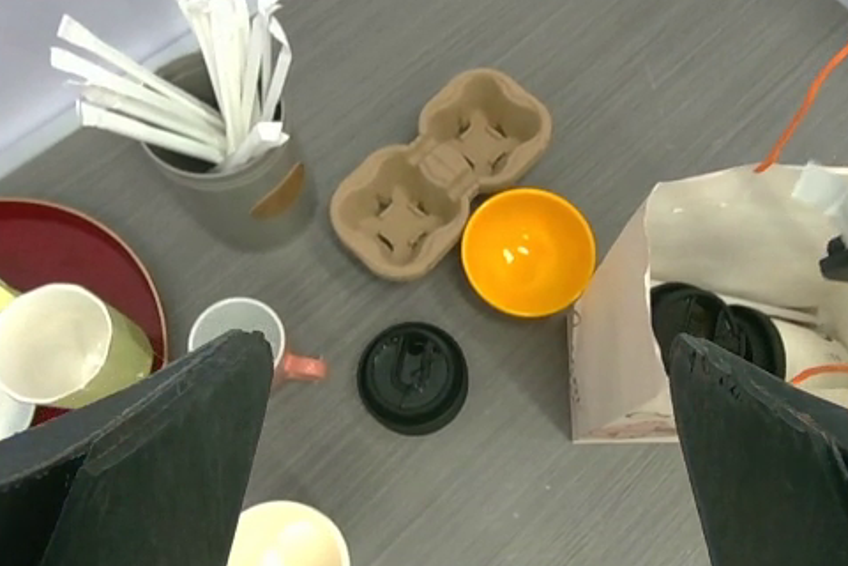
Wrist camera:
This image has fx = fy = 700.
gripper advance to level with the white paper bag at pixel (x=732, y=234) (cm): 23
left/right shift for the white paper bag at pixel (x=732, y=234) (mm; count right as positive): 172
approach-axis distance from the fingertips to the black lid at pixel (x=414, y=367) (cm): 21
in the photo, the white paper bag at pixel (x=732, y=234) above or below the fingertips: above
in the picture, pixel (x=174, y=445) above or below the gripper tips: below
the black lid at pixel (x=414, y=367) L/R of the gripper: left
